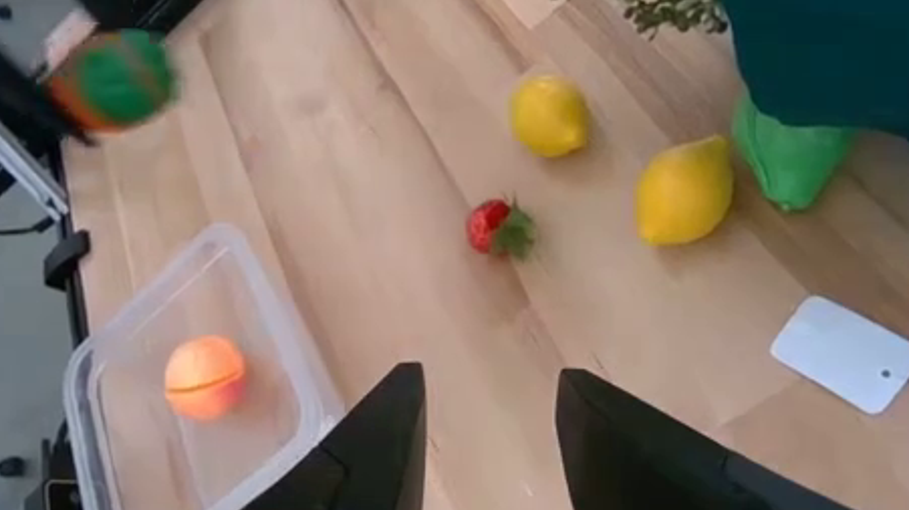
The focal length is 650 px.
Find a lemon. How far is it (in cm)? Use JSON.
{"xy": [686, 184], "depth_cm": 30.2}
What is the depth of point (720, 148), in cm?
31.2
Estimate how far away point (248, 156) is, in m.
0.53
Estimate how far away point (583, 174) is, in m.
0.37
